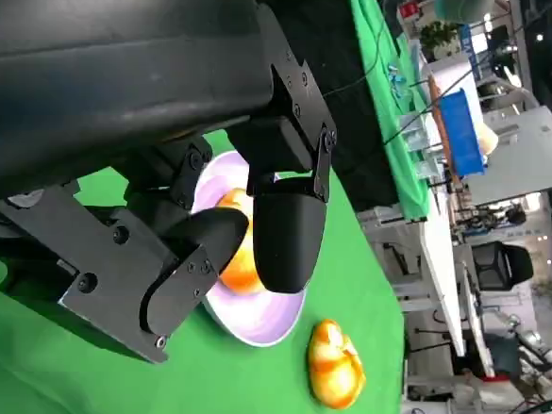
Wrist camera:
For the point at x=218, y=323 versus the point at x=443, y=223, the deeper object is the point at x=443, y=223.
A string stretched from the point at x=358, y=120 to the point at x=535, y=152 would measure 0.866 metres.
The point at x=443, y=223 and the point at x=318, y=363 sit about 1.242 metres from each other.
